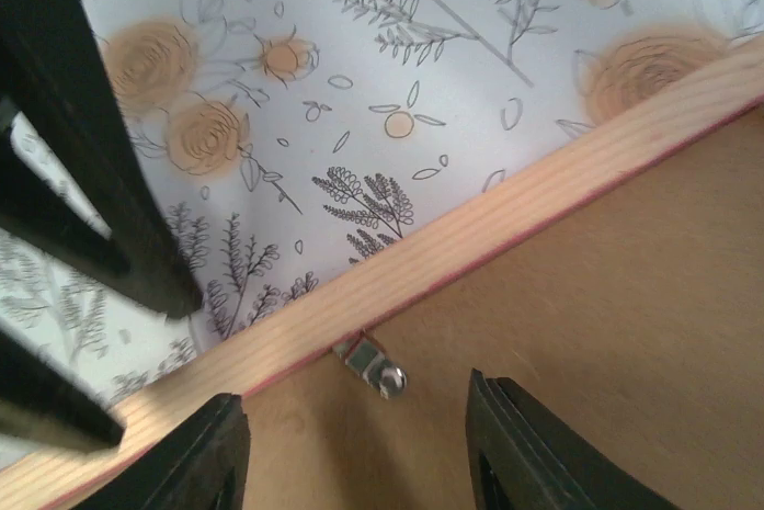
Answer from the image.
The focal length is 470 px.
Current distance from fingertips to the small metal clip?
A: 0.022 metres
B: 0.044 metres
A
